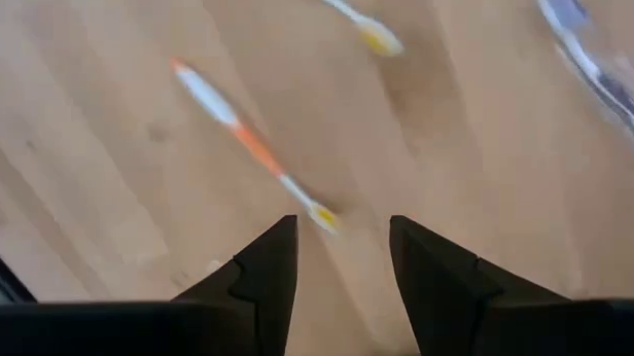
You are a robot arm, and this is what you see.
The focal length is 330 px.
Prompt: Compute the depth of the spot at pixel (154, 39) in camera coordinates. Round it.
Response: It's about 24 cm away.

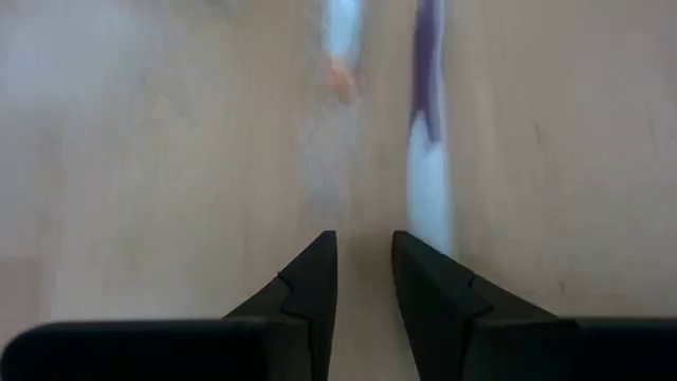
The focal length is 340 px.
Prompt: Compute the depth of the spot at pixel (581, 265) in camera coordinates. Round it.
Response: It's about 9 cm away.

